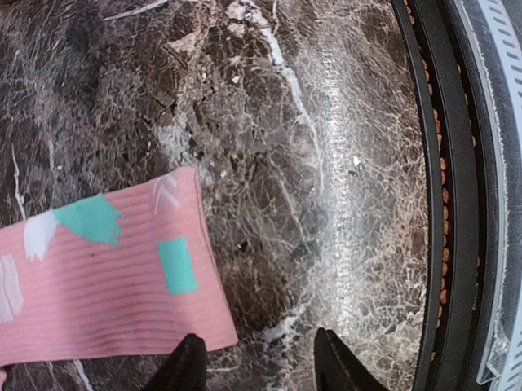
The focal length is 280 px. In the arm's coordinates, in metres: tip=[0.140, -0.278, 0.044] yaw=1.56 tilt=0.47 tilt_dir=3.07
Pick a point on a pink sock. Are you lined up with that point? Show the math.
Pink sock: at (99, 278)
Where the gripper would land: (258, 313)
Gap right in the image ≈ -0.080 m
Gap up in the image ≈ 0.015 m
Image right, in the arm's axes = (cos(yaw), sin(yaw)) = (cos(1.56), sin(1.56)) = (0.011, 1.000)
Image up, in the arm's axes = (-sin(yaw), cos(yaw)) = (-1.000, 0.011)
Move = gap right × image right + gap up × image up = -0.080 × (0.011, 1.000) + 0.015 × (-1.000, 0.011) = (-0.016, -0.080) m
Goal = tip + move = (0.140, -0.278) + (-0.016, -0.080) = (0.124, -0.358) m
Length of the move = √((-0.016)² + (-0.080)²) = 0.082 m
Lined up (within 0.02 m)? 0.082 ≥ 0.02, so no
